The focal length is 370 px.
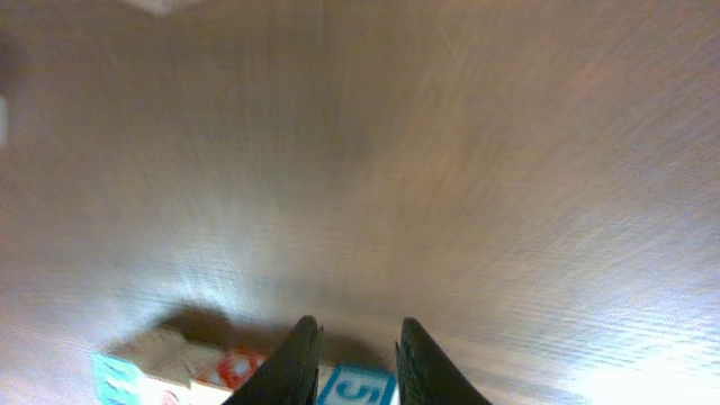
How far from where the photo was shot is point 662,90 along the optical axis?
0.117m

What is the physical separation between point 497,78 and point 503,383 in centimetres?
12.2

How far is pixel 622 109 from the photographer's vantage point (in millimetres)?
122

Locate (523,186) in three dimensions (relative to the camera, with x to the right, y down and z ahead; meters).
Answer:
(0.062, -0.006, 0.135)

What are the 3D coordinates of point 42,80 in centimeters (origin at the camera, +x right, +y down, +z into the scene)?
(-17.5, -6.7, 20.1)

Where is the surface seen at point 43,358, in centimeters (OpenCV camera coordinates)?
(-21.2, 10.6, 24.5)

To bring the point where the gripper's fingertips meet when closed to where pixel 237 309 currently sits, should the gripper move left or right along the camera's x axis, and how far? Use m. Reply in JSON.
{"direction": "left", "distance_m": 0.061}

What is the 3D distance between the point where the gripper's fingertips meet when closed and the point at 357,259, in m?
0.067

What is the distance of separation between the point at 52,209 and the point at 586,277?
0.281 metres

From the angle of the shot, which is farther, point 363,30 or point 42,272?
point 42,272

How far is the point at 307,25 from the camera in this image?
0.150 m

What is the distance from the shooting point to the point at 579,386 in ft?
0.464

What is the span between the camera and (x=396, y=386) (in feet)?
0.513

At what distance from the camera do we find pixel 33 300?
23.8 centimetres

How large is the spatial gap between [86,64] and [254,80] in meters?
0.103

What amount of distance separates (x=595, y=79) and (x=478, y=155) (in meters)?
0.045

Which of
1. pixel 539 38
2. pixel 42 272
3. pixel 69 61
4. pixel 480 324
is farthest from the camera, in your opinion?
pixel 42 272

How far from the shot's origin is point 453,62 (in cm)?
13.5

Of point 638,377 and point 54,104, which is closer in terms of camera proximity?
point 638,377

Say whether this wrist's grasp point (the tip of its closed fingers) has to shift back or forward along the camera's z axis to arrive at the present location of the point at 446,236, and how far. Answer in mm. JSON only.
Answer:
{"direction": "forward", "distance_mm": 53}

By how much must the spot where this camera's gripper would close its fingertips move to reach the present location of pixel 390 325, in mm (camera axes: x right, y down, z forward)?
(15, 20, 67)

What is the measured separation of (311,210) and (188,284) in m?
0.086

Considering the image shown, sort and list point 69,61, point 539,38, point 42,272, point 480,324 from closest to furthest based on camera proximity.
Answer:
point 539,38, point 480,324, point 69,61, point 42,272

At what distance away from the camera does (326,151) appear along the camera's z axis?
15.7 cm

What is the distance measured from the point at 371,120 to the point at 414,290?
0.074m

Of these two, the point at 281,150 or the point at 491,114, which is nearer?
the point at 491,114

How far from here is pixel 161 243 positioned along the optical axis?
0.195 metres
